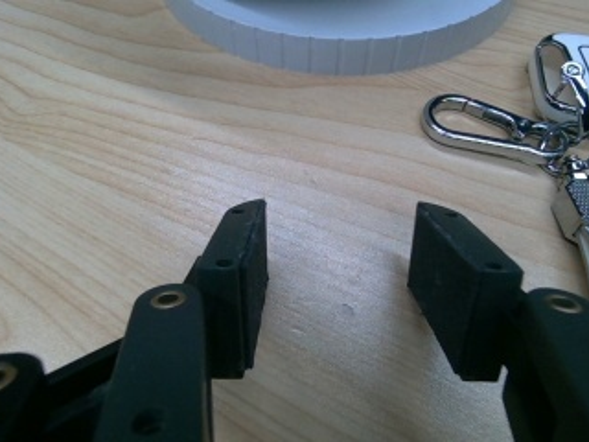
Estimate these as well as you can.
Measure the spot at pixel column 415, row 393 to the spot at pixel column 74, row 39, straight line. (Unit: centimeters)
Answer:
Roughly 17.7 centimeters in a straight line.
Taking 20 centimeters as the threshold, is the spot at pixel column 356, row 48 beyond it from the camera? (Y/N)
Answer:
N.
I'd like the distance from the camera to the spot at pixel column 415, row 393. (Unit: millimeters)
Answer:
The spot at pixel column 415, row 393 sits about 95 millimeters away.
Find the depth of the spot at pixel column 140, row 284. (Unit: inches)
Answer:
The camera is 4.3 inches from the spot at pixel column 140, row 284.
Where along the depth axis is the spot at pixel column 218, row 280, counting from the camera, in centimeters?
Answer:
Around 7.0 centimeters.
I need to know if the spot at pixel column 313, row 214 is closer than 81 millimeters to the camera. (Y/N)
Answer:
N.
